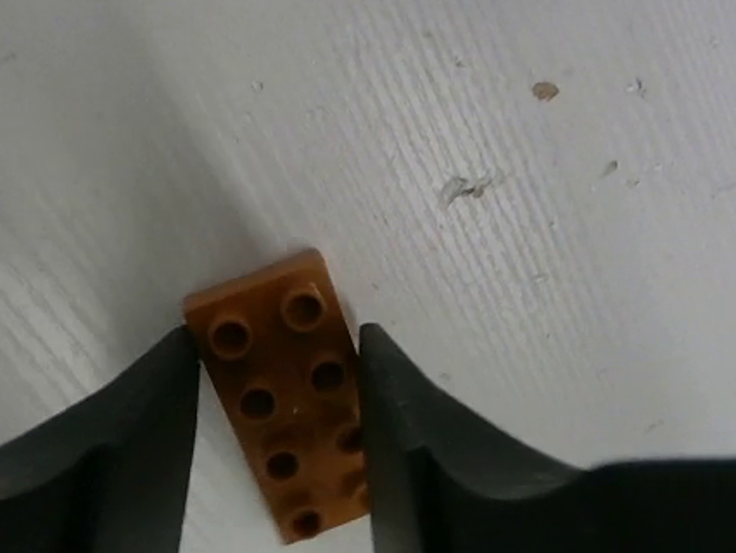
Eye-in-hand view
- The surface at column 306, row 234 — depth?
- 5.8 inches
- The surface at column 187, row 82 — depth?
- 5.2 inches
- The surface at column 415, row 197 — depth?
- 5.9 inches
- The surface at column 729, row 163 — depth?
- 6.5 inches
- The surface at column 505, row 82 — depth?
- 5.8 inches
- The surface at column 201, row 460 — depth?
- 6.2 inches
